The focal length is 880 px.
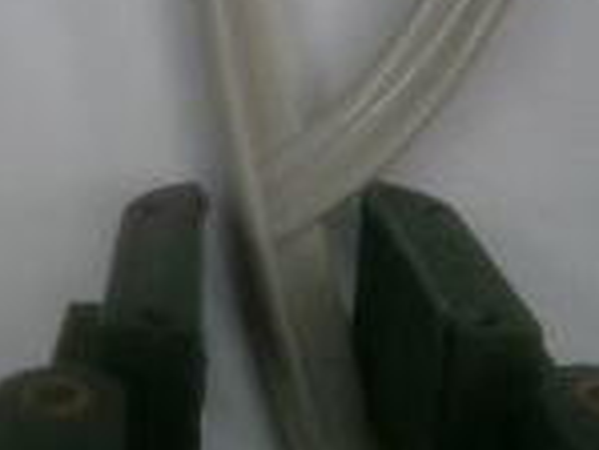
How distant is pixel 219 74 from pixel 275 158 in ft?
0.039

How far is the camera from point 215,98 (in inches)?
3.74

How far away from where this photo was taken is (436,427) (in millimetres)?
70

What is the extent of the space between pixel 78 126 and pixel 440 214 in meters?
0.050

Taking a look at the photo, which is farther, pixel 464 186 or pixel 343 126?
pixel 464 186

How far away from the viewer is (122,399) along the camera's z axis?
6.4 cm

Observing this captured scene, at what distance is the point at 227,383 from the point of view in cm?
10.5

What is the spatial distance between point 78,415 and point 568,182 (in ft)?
0.252

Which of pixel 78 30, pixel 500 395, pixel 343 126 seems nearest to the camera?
pixel 500 395

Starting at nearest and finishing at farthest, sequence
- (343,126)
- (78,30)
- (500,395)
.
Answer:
(500,395) → (343,126) → (78,30)

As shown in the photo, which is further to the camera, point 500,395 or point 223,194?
point 223,194

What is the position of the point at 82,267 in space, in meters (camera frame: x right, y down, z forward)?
(-0.028, 0.005, 0.110)

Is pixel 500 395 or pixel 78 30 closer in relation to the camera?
pixel 500 395

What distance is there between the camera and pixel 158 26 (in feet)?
0.371

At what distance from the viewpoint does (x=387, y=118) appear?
0.093 metres

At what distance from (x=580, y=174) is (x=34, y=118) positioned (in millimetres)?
71

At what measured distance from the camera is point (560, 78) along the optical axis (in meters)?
0.118

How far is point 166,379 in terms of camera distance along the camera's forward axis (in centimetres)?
6.7

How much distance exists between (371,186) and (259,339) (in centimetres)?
2.0

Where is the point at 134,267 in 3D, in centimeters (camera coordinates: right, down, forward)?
(-1.5, 0.4, 7.7)

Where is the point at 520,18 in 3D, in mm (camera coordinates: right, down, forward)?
(29, -27, 118)

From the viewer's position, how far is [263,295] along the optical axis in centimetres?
9.0

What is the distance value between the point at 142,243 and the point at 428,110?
34mm
